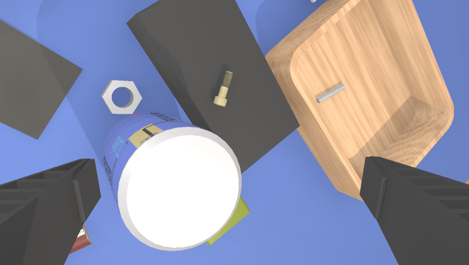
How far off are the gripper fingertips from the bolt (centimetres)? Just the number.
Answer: 13.2
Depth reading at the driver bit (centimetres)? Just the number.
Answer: 35.8
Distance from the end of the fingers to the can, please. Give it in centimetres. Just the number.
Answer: 6.5
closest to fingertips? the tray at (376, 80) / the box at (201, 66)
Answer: box
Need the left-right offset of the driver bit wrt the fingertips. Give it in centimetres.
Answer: 10.5 to the right
